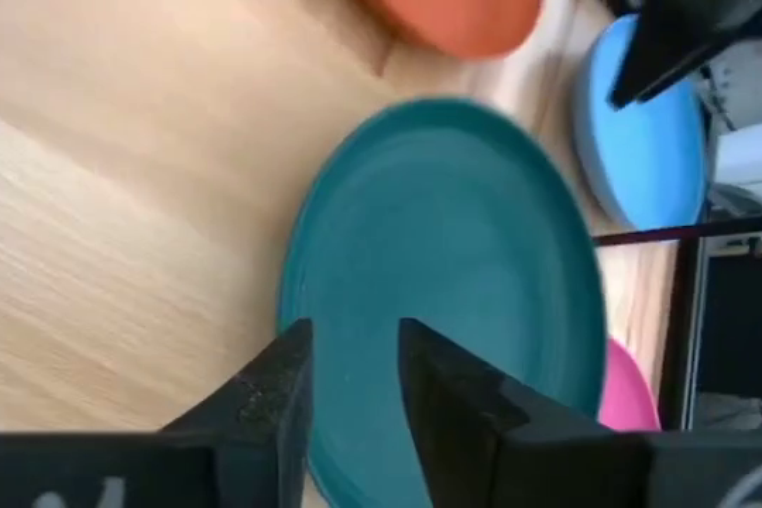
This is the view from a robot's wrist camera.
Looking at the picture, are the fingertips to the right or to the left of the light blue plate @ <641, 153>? Left
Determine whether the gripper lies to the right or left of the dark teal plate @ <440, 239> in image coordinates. Left
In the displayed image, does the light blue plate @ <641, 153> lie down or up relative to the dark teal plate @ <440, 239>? Up
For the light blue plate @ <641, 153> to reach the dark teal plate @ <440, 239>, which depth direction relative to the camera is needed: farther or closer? Closer
